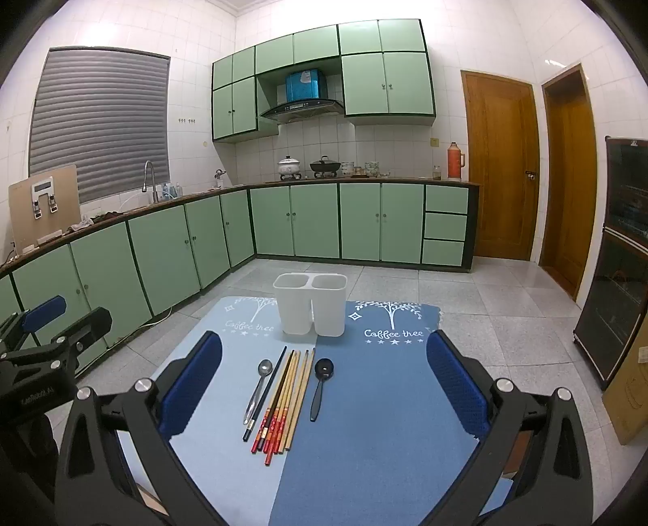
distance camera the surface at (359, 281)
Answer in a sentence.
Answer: The depth is 1.94 metres.
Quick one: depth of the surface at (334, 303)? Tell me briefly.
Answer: Roughly 0.49 metres from the viewpoint.
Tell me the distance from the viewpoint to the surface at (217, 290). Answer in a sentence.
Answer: That's 1.92 metres.
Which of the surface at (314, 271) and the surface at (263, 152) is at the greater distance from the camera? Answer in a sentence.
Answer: The surface at (263, 152), it's more distant.
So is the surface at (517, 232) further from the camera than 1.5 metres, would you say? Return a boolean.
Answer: true
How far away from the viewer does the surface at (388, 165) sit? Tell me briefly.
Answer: Approximately 2.33 metres.
